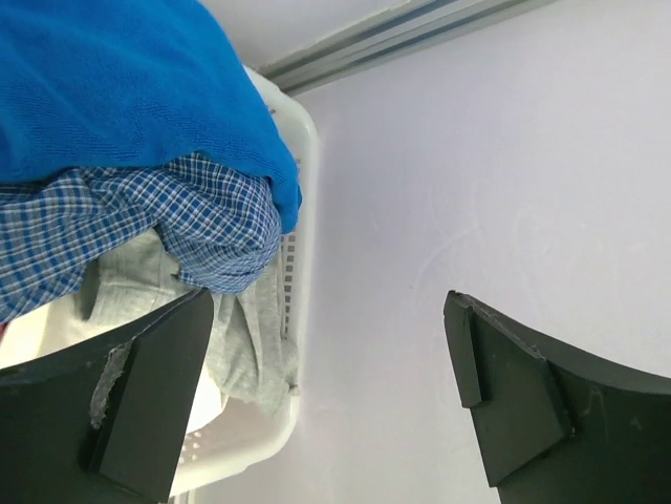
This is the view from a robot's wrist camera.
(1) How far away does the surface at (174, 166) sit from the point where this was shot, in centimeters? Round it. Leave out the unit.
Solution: 23
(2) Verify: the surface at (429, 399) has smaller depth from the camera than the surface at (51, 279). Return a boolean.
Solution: False
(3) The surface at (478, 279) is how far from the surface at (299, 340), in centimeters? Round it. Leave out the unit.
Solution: 19
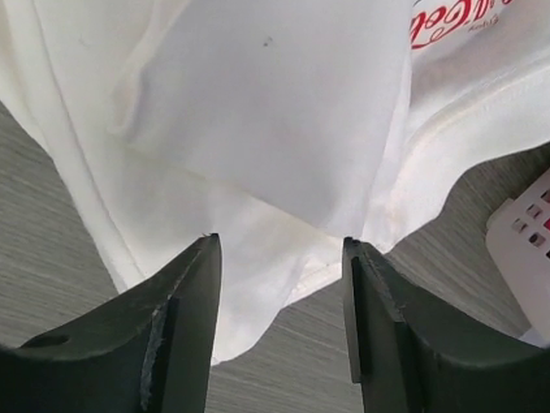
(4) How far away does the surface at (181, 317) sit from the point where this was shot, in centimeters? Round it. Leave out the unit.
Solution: 9
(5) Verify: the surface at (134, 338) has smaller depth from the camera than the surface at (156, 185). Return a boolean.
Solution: True
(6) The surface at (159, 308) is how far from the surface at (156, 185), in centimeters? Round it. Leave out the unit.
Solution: 7
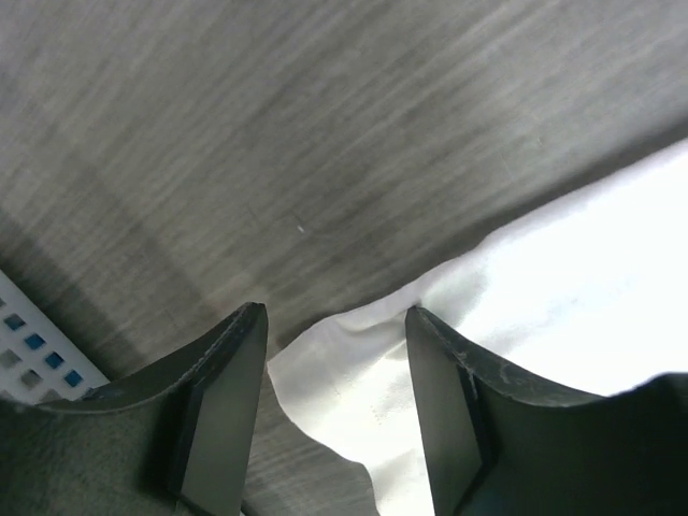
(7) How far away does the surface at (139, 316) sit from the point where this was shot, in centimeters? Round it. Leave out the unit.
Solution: 18
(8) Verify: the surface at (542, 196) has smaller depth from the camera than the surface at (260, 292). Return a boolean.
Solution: True
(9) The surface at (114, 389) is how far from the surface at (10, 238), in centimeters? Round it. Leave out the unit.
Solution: 15
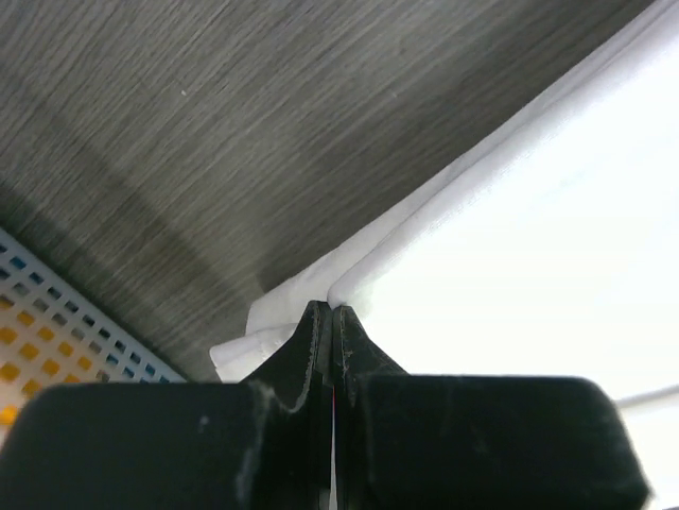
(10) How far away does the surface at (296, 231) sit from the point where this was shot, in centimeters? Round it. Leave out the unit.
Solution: 21
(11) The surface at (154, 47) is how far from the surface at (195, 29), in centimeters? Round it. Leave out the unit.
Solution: 2
